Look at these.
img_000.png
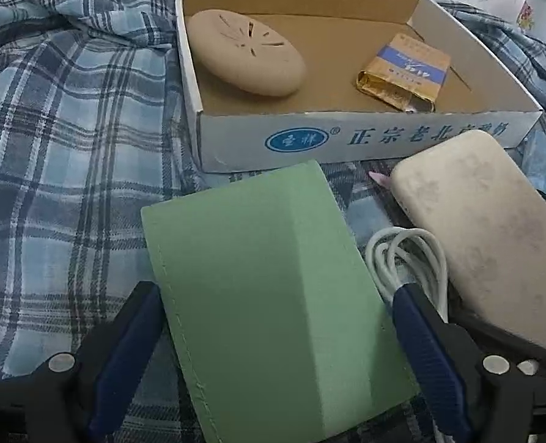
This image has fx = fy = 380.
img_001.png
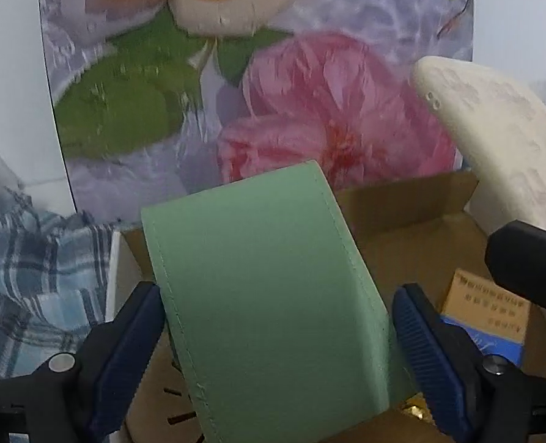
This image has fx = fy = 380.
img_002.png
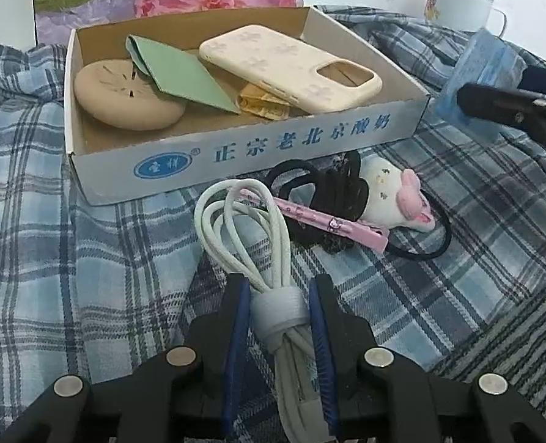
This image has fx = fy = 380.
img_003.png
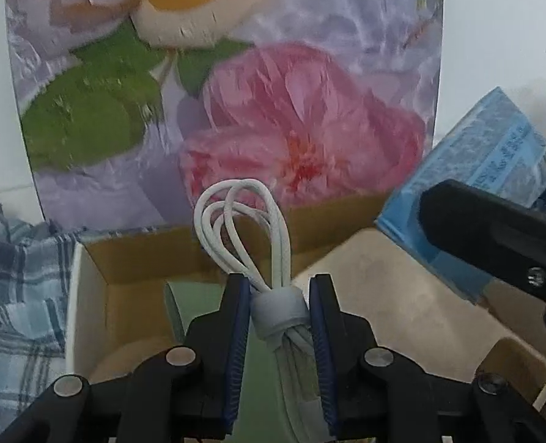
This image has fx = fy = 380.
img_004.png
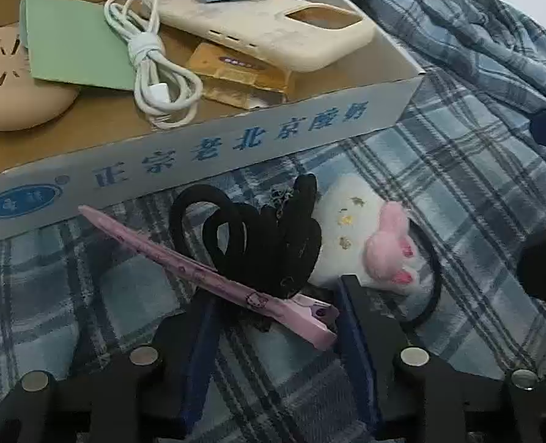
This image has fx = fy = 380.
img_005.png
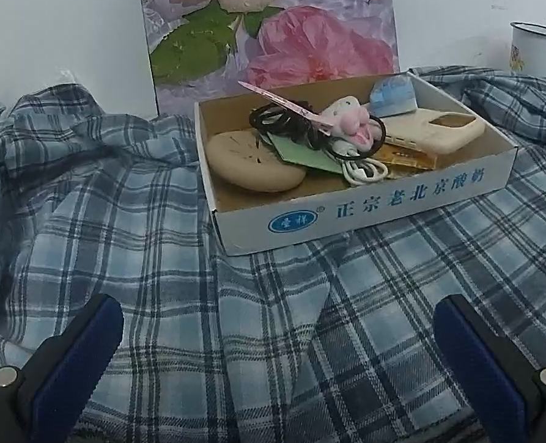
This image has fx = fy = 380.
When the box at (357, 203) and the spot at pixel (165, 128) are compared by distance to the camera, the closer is the box at (357, 203).
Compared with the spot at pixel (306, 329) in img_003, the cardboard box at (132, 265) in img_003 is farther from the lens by 9.3 centimetres.
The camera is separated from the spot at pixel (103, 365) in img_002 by 12.6 centimetres.
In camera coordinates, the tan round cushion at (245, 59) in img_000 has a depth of 19.3 centimetres.
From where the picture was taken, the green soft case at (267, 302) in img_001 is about 11.2 centimetres away.
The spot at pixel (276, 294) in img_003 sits 11.4 centimetres from the camera.
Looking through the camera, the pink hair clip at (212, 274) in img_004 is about 11.2 centimetres away.
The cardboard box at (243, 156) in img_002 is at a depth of 20.8 centimetres.
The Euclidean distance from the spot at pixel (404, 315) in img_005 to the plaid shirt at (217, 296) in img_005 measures 10.4 centimetres.
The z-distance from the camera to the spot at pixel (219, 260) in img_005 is 22.5 centimetres.
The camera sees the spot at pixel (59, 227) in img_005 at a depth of 24.7 centimetres.
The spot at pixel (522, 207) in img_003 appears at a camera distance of 7.6 centimetres.
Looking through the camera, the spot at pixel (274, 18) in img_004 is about 17.8 centimetres away.
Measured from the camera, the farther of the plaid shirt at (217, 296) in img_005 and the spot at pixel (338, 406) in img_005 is the plaid shirt at (217, 296) in img_005.
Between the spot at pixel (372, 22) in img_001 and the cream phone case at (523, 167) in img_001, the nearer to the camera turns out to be the cream phone case at (523, 167) in img_001.
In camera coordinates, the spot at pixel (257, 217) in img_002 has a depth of 15.0 centimetres.
